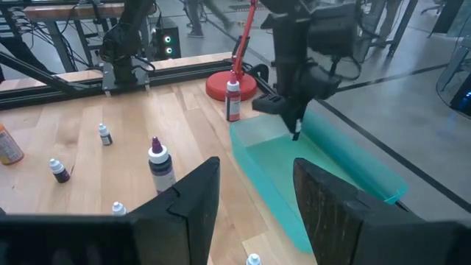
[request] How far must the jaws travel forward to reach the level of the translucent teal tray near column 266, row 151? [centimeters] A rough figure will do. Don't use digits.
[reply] thirty-six centimetres
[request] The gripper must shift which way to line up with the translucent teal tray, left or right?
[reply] right
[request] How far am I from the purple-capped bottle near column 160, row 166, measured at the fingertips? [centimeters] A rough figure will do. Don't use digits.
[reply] twenty-eight centimetres
